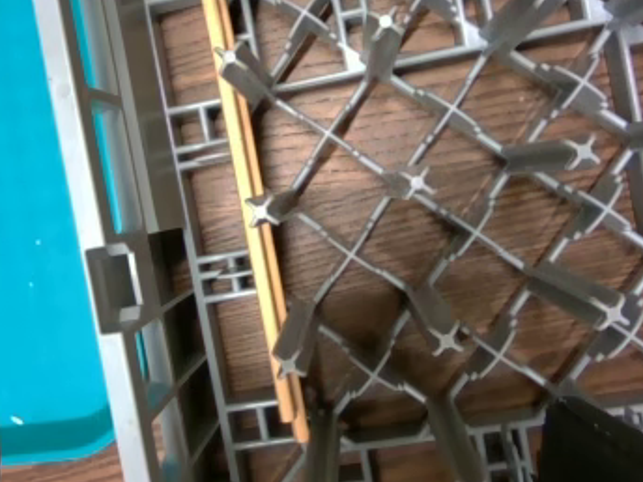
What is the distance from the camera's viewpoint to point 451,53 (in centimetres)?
28.5

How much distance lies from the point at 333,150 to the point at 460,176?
0.062m

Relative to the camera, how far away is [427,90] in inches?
11.58

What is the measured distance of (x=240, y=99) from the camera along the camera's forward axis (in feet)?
0.909

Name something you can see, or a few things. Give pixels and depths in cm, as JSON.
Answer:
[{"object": "chopsticks", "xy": [242, 208], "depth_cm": 27.7}]

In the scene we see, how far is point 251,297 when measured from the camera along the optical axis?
0.308 m

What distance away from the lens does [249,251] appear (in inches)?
11.86

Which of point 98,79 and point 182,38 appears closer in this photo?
point 98,79

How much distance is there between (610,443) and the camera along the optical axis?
8.2 centimetres

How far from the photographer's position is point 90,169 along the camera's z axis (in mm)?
212

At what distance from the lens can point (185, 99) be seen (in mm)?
298

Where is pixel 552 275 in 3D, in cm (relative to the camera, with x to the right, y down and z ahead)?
(9.9, 1.4, 27.3)

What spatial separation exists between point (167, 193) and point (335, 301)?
9.8 cm

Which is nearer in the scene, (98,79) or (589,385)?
(98,79)

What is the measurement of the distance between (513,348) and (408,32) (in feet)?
0.529

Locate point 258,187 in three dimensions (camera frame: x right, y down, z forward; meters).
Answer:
(-0.030, -0.026, 0.288)

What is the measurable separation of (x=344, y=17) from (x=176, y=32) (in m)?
0.085
